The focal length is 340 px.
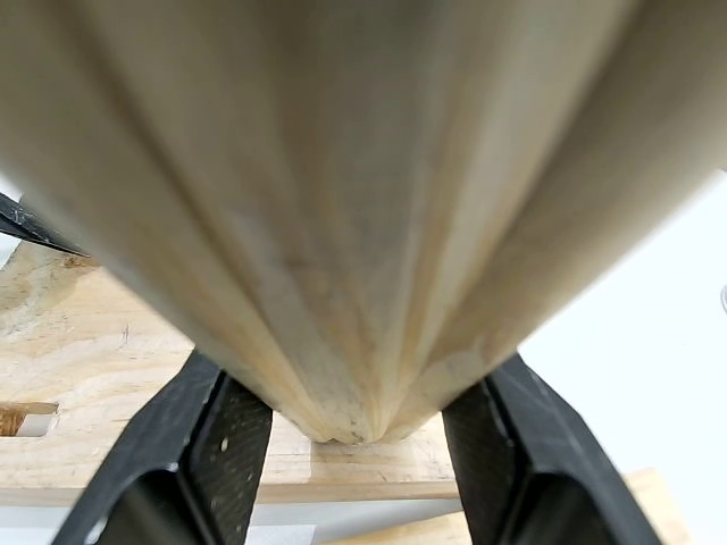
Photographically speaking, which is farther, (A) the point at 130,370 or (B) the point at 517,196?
(A) the point at 130,370

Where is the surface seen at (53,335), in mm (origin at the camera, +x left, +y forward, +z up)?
(117, 132, -16)

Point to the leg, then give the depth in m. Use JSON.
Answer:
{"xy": [340, 183], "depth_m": 0.045}

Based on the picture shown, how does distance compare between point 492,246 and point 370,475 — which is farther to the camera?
point 370,475

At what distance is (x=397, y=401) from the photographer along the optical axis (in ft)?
0.229

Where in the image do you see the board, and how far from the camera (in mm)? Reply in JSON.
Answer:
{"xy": [81, 330], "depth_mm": 130}

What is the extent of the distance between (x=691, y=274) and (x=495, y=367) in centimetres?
19.9

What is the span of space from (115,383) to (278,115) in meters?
0.114

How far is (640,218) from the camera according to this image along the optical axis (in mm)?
47

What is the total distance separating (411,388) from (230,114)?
54 mm

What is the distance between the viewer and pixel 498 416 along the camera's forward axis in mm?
60

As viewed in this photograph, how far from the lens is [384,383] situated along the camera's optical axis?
0.215 feet

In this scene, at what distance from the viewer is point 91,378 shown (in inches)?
4.59

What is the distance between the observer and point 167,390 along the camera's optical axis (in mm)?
64

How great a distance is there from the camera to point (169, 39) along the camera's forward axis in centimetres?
4.0

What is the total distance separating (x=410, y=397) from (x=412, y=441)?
0.129 ft

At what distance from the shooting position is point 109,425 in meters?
0.108

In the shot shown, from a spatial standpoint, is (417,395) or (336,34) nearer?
(336,34)

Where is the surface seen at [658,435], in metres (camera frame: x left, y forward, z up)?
(-0.118, 0.135, -0.055)
